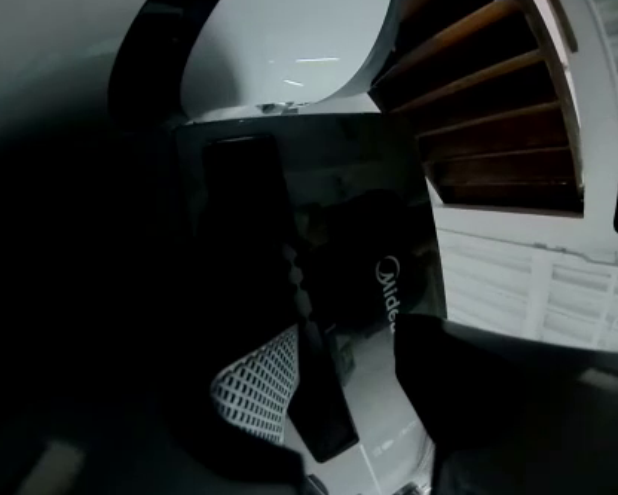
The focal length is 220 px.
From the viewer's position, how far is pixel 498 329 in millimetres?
1879

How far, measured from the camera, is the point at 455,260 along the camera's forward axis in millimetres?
2233

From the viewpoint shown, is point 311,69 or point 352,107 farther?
point 352,107

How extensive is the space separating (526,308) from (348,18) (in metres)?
2.422

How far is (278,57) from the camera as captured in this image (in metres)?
0.258

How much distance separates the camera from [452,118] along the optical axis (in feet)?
3.780

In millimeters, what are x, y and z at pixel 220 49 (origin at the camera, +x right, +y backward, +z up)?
(-127, -218, 242)

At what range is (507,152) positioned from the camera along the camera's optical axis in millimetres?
988

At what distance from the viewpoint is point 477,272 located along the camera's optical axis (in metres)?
1.972

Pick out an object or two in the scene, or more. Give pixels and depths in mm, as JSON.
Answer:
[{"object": "wooden staircase", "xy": [486, 86], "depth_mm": 829}]

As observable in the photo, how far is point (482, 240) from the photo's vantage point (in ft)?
5.139

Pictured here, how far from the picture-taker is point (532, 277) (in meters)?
1.237

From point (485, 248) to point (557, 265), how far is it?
0.722 m

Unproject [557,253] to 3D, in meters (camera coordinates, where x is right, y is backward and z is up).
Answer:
(1.641, -0.956, -0.128)

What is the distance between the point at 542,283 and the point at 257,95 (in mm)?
2183

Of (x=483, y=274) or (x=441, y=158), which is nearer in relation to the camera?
(x=441, y=158)

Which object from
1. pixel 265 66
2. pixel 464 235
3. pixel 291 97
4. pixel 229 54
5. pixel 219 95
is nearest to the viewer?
pixel 229 54

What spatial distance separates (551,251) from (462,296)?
1.406 metres
